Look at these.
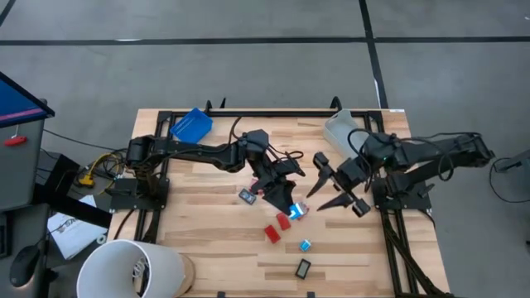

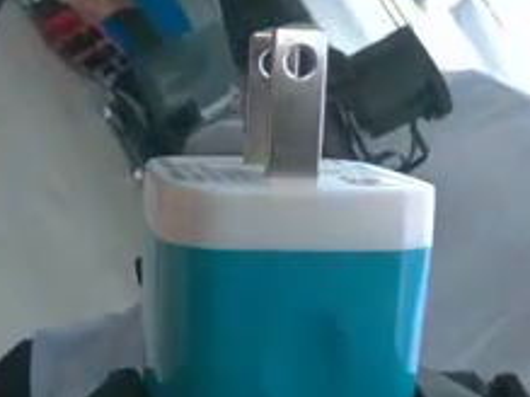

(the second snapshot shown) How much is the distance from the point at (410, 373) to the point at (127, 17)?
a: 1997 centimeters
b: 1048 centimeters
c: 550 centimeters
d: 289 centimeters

c: 550 centimeters

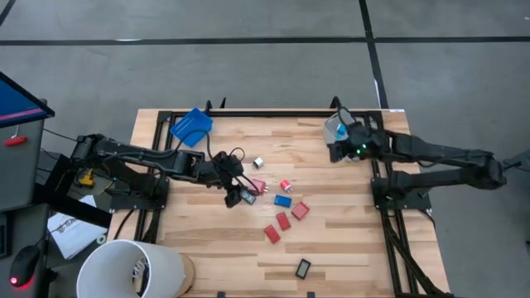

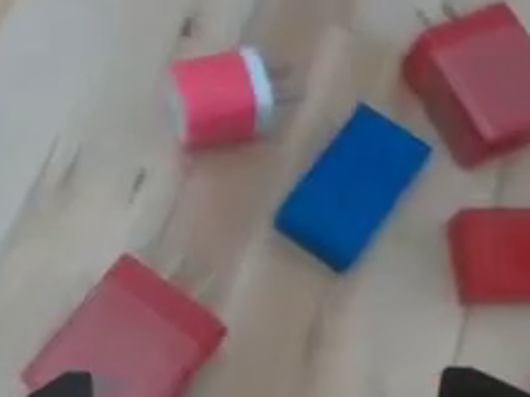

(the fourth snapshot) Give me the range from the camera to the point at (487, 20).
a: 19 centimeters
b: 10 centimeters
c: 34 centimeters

c: 34 centimeters

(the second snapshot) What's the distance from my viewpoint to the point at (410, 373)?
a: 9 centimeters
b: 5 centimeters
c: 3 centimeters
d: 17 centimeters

a: 9 centimeters

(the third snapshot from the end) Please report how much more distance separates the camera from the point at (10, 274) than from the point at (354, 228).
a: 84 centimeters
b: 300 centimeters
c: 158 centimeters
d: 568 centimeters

b: 300 centimeters

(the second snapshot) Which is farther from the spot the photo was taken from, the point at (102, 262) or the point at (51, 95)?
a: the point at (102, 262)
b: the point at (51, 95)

b: the point at (51, 95)

